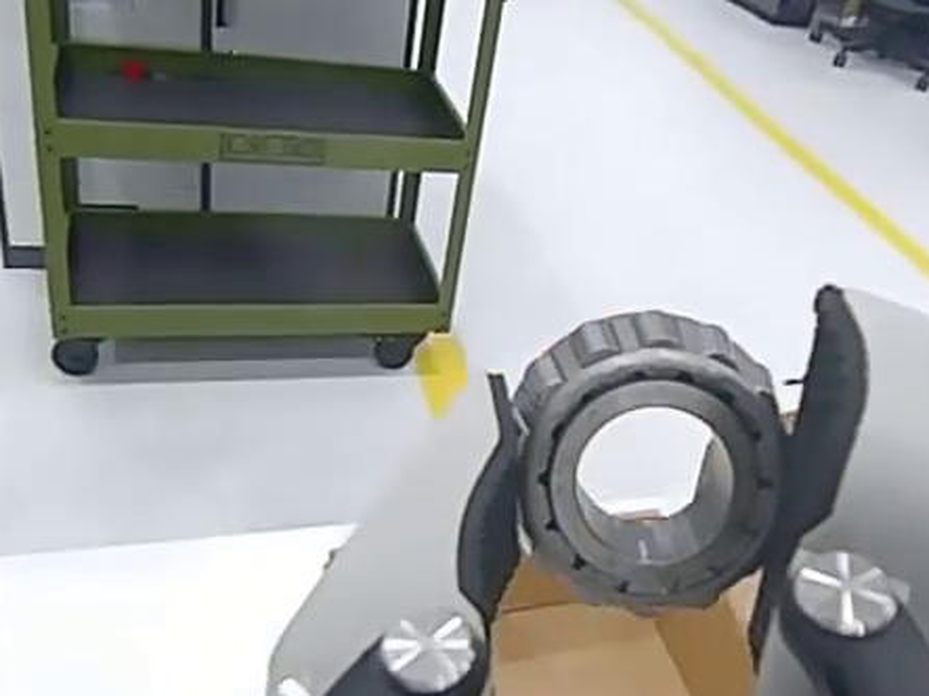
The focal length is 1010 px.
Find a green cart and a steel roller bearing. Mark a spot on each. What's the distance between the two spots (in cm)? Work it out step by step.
Green cart: pixel (126, 277), depth ≈ 158.3 cm
Steel roller bearing: pixel (640, 361), depth ≈ 12.3 cm
Difference in the image plane ≈ 78.7 cm
Depth difference = 158.3 - 12.3 = 146.0 cm
Straight-line distance = sqrt(difference in the image plane^2 + depth difference^2) = sqrt(78.7^2 + 146.0^2) = 165.9 cm
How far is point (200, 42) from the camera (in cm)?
161.4
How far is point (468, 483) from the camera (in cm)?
11.0
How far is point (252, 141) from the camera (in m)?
1.435
